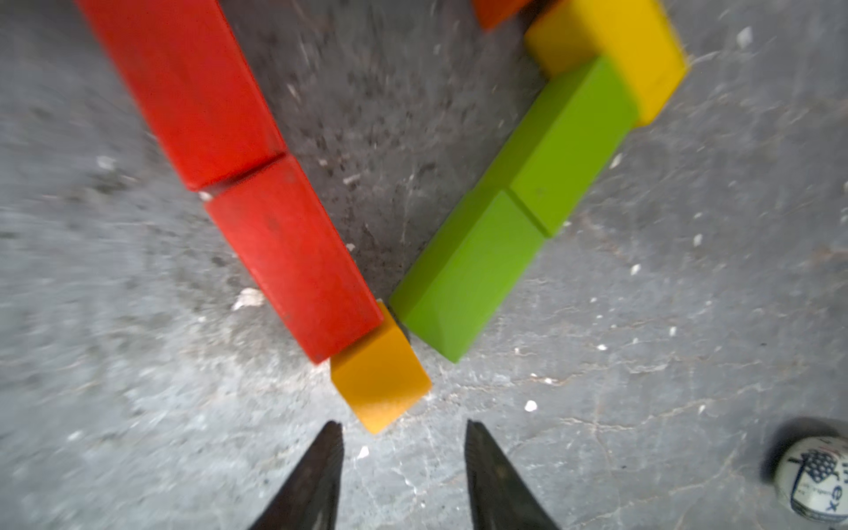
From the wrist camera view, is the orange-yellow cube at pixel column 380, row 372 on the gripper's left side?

yes

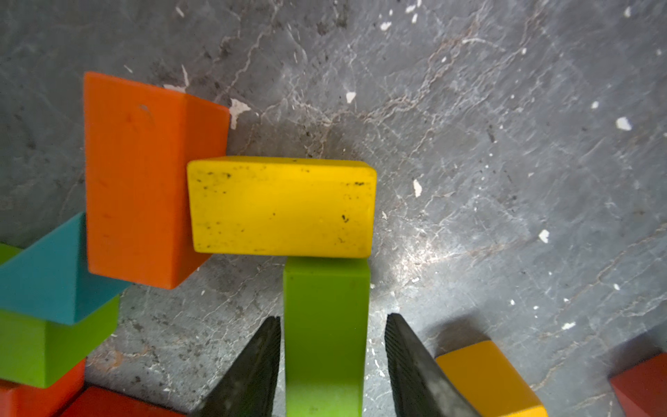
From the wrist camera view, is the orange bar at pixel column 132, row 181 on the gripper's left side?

yes

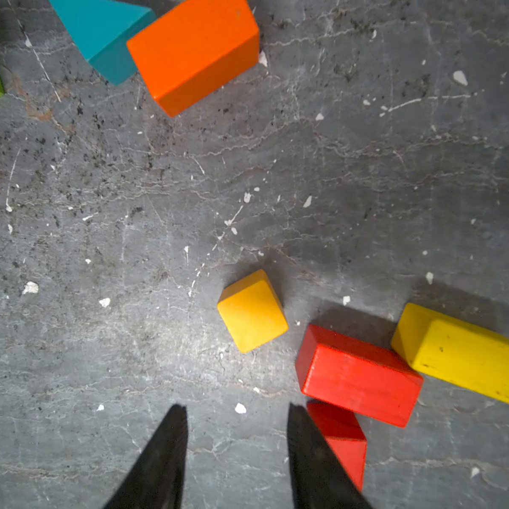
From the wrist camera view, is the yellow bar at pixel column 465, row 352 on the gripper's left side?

no

